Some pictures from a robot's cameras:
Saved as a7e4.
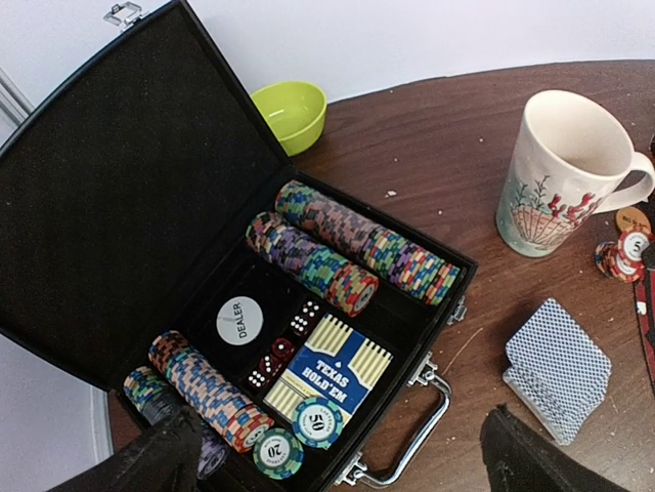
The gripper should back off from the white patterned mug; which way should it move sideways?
Left.
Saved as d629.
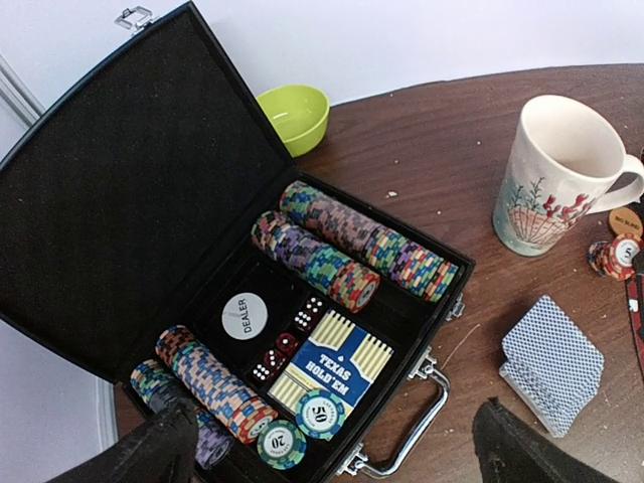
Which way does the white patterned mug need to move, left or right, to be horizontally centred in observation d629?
Left.
